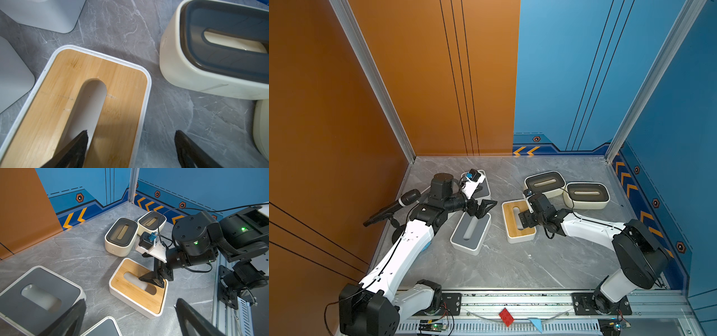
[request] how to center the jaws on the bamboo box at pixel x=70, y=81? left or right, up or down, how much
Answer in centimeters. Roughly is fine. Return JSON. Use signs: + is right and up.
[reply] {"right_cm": -7, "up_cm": 4}
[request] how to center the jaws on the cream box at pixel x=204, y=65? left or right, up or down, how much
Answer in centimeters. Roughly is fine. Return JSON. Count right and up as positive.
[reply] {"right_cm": 9, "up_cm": 5}
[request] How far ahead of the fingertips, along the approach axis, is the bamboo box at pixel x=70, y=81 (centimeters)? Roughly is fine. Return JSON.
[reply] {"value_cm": 4}
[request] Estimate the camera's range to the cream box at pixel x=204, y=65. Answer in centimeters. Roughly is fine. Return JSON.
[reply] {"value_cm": 11}
